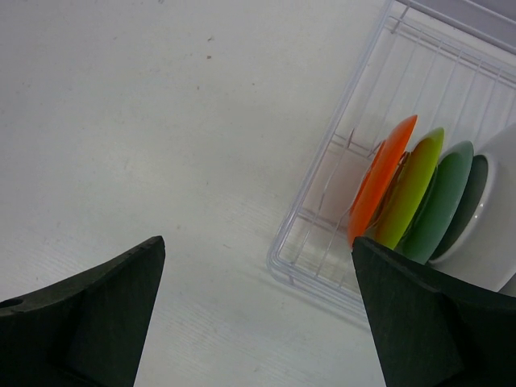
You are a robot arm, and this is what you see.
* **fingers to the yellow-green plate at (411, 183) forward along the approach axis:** 105 millimeters
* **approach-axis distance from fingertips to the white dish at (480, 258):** 43 millimeters
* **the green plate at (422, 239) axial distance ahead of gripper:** 72 millimeters
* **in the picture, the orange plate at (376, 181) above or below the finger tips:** Above
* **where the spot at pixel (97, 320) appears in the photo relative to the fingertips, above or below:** Below
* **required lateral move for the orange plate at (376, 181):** Right
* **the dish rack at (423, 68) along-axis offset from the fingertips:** 340 millimeters
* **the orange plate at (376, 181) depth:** 272 millimeters
